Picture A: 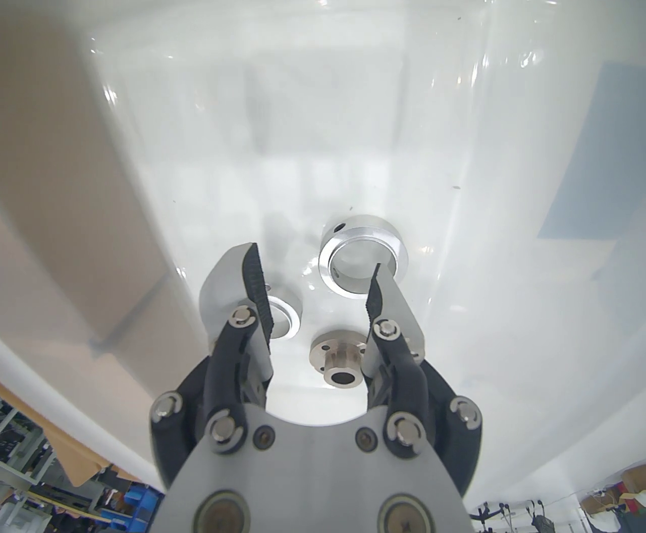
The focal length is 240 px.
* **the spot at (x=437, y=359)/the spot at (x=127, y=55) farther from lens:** The spot at (x=437, y=359).
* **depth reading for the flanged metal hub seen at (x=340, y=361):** 0.177 m.
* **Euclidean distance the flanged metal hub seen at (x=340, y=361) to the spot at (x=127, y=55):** 0.208 m.
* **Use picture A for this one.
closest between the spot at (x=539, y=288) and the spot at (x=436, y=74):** The spot at (x=436, y=74).
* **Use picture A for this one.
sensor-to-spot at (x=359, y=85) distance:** 0.101 m.
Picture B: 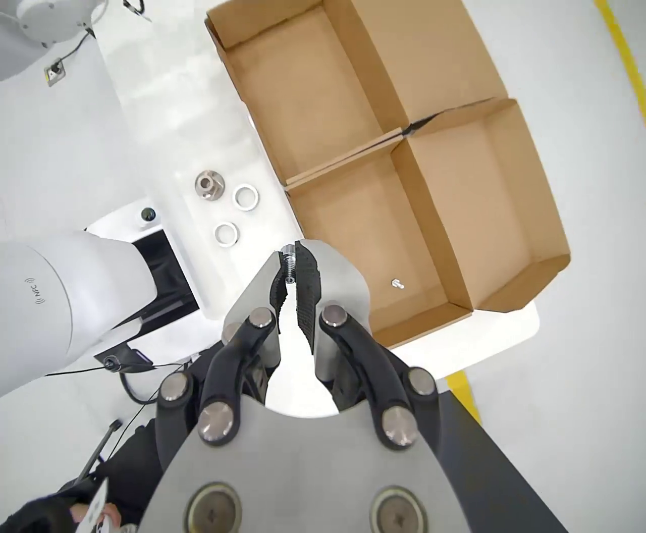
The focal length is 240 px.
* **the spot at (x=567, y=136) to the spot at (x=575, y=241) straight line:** 0.510 m.
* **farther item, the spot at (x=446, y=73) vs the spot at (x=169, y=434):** The spot at (x=446, y=73).
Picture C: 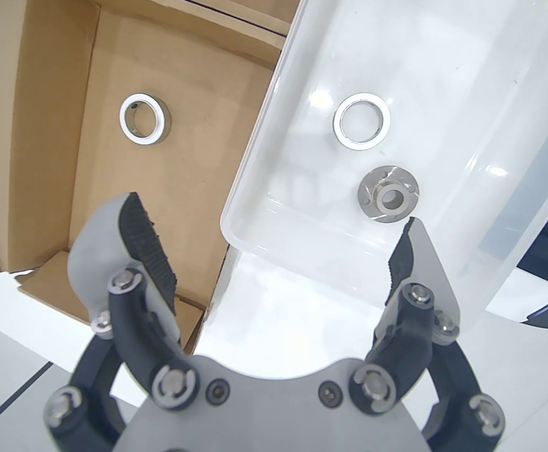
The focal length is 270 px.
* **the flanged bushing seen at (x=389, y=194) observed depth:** 0.239 m.
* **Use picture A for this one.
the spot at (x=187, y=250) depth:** 0.155 m.
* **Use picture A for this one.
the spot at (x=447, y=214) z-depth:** 0.129 m.
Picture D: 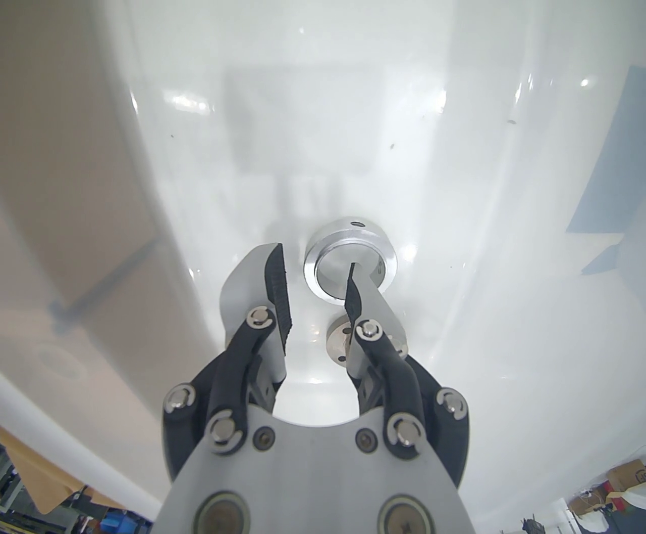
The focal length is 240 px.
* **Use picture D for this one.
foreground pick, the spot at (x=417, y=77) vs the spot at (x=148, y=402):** The spot at (x=417, y=77).
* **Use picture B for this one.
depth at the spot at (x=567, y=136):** 1.054 m.
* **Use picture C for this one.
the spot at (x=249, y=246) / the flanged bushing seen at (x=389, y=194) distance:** 0.138 m.
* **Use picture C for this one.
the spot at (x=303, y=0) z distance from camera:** 0.137 m.
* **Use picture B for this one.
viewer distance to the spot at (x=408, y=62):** 0.397 m.
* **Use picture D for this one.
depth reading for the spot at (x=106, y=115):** 0.092 m.
